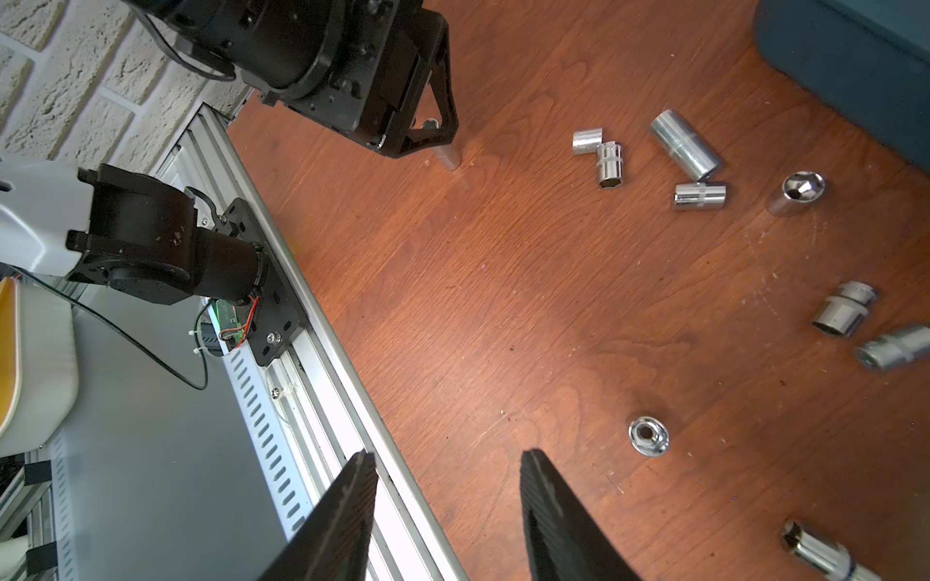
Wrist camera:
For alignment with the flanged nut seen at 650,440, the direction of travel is right.
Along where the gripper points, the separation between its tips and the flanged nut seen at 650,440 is 64 mm.
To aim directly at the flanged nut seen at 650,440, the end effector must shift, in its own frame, down.
